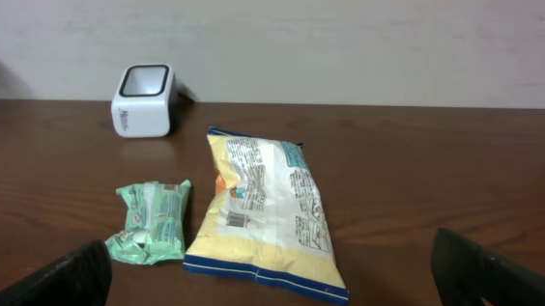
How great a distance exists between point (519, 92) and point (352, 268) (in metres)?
0.519

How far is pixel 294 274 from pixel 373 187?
187mm

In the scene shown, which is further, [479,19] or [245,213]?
[479,19]

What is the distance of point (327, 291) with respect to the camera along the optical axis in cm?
24.3

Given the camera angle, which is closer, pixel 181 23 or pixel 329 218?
pixel 329 218

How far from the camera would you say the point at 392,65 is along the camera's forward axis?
563 millimetres

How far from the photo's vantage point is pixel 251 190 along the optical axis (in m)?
0.312

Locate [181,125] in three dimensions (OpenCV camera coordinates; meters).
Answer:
(-0.156, -0.046, 0.531)

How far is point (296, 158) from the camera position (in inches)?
14.06

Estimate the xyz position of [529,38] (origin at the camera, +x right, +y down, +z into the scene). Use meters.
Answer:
(0.427, -0.191, 0.527)

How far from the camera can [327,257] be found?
0.828 feet

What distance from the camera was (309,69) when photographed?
1.893ft

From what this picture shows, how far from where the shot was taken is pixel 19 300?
5.9 cm

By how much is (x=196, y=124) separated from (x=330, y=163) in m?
0.244

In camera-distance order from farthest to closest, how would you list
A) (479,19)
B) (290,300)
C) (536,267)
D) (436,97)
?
(436,97)
(479,19)
(536,267)
(290,300)

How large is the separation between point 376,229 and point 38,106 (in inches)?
26.08

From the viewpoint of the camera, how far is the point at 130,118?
476mm

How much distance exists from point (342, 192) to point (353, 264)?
0.105 metres

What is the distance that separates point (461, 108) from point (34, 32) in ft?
2.661

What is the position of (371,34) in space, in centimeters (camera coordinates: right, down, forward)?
(16.9, -20.3, 53.6)

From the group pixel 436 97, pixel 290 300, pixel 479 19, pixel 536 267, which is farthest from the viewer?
pixel 436 97

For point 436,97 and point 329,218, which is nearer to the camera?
point 329,218

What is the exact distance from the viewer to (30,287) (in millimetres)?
64
